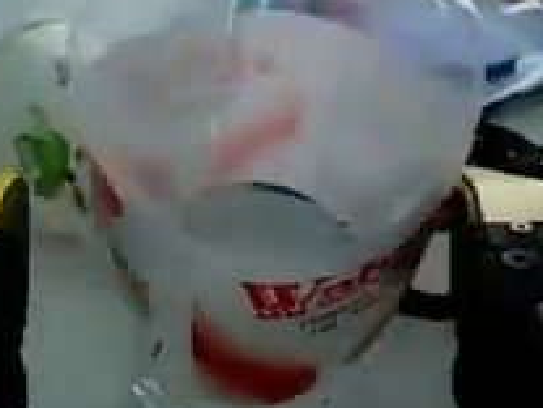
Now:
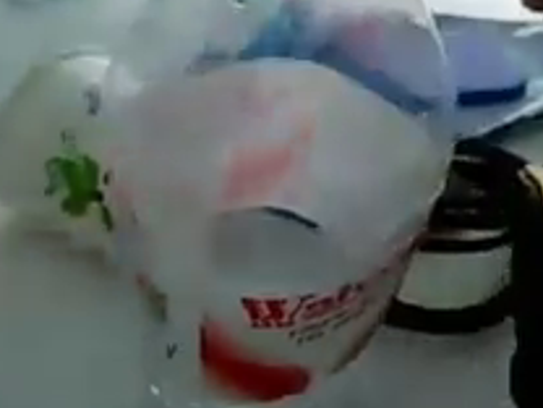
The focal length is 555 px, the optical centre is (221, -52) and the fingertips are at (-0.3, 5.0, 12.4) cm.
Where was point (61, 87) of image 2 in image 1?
[29, 60]
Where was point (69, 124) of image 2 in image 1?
[37, 97]
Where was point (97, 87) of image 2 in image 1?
[66, 59]
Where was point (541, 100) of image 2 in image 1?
[533, 76]
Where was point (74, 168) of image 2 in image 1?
[44, 146]
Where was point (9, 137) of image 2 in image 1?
out of view
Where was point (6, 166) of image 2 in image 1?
out of view
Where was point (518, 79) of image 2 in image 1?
[508, 56]
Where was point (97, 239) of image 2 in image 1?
[71, 223]
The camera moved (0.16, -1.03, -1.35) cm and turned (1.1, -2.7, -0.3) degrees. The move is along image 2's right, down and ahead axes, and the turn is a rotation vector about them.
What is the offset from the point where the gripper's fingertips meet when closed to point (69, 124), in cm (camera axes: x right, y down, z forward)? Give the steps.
Match in image 1: (37, 97)
Lens distortion: too large to triangulate
Estimated depth ≈ 17.4 cm
Right of the camera ≈ -5.1 cm
Down from the camera ≈ 5.9 cm
Offset = (right, down, depth) − fingertips = (-5.1, 5.9, 17.4) − (-0.3, 5.0, 12.4) = (-4.8, 0.9, 5.0) cm
If I closed now, would that point be between the fingertips? no
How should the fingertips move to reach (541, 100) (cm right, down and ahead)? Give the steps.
Match in image 1: (533, 76)
Lens distortion: too large to triangulate
Estimated depth ≈ 26.9 cm
Right of the camera ≈ 18.2 cm
Down from the camera ≈ 8.6 cm
Offset = (right, down, depth) − fingertips = (18.2, 8.6, 26.9) − (-0.3, 5.0, 12.4) = (18.5, 3.6, 14.5) cm
If I closed now, would that point be between the fingertips? no
